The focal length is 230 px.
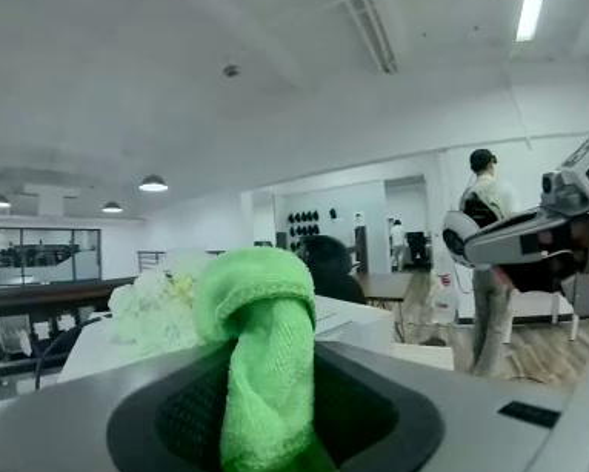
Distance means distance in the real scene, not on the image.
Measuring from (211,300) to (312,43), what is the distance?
3.44m

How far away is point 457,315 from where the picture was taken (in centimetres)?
266.4

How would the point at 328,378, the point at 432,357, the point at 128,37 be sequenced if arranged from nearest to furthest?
1. the point at 328,378
2. the point at 432,357
3. the point at 128,37

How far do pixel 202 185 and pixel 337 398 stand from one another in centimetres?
485.9

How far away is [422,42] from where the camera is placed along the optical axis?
229.8cm

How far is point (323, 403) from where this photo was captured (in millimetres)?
86

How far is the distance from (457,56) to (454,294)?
3.19 meters

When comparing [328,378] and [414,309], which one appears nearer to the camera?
[328,378]

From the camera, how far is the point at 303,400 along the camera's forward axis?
0.09 meters

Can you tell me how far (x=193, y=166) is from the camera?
448.1 centimetres

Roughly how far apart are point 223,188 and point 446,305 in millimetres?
4077

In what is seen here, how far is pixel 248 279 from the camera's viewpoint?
95 mm

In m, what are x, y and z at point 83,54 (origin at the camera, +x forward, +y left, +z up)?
(1.723, 2.600, 2.294)

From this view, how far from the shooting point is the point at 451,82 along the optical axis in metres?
2.45

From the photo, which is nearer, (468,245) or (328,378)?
(328,378)

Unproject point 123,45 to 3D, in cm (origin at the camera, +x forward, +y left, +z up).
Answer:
(185.0, 202.3, 233.2)

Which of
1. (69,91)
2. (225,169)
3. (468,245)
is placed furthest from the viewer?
(225,169)

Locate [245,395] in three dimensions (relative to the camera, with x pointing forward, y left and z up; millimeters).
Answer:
(80, 18, -63)

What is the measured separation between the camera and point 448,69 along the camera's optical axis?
7.985 ft

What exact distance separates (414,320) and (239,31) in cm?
431.3

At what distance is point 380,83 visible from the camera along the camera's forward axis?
2.85m

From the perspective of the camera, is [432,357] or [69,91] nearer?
[432,357]

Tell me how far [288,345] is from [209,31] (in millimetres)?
3254
